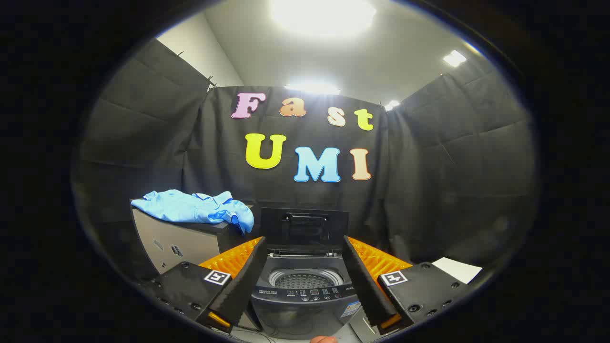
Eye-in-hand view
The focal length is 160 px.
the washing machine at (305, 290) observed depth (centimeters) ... 35
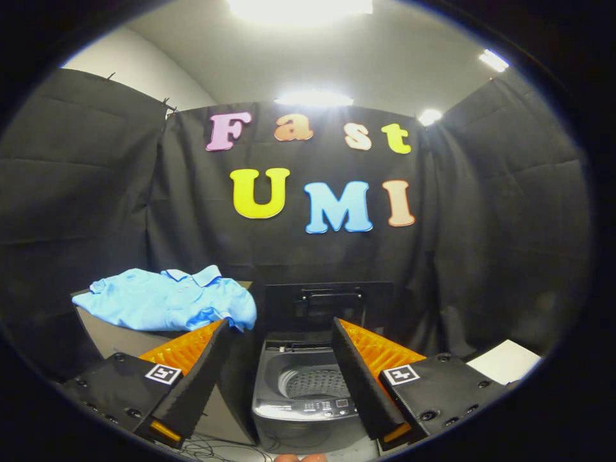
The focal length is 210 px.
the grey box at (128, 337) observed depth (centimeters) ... 20
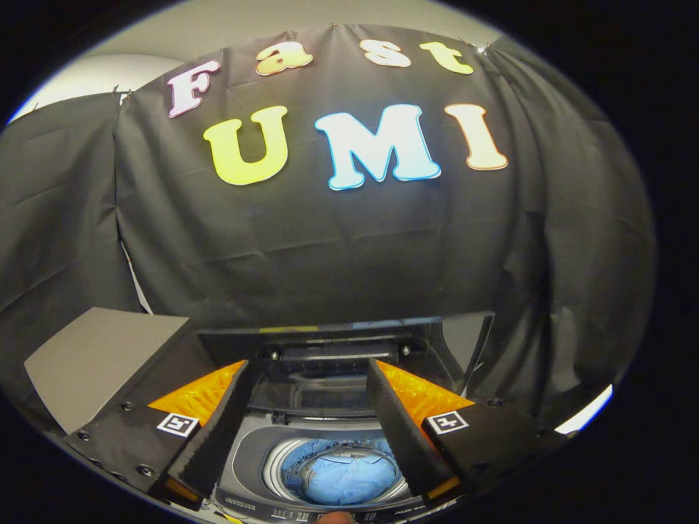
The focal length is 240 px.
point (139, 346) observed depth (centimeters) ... 21
